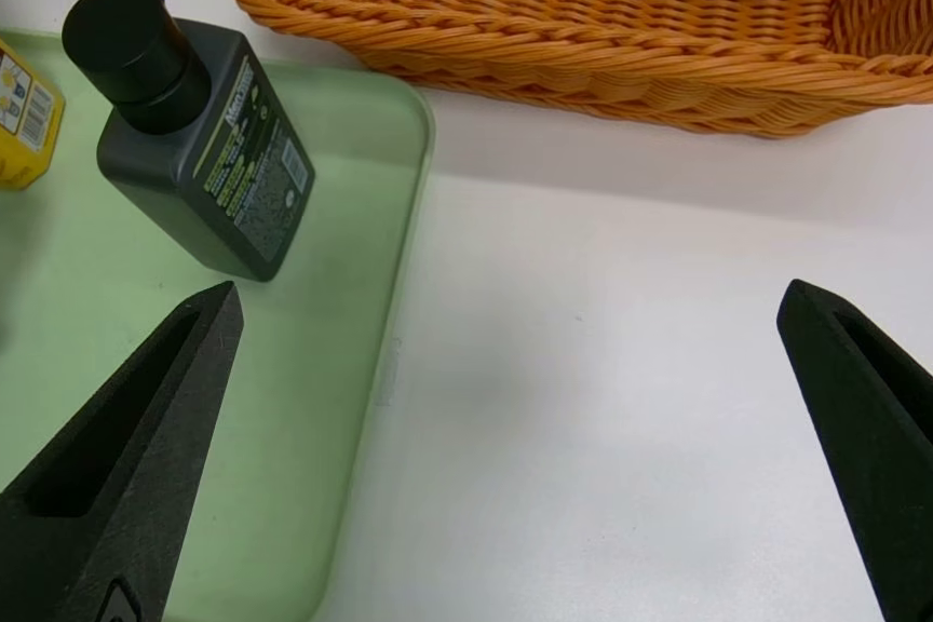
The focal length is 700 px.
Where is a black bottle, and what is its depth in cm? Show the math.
Position in the image: (199, 152)
Edge pixels: (113, 182), (264, 74)
Apparent size = sqrt((264 - 113)^2 + (182 - 74)^2) = 186 px
True size ≈ 6.8 cm
Distance from the camera = focal length * true size / apparent size = 700 * 6.8 / 186 = 25.6 cm
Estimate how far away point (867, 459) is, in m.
0.09
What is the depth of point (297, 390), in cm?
31.3
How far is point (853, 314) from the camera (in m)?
0.10
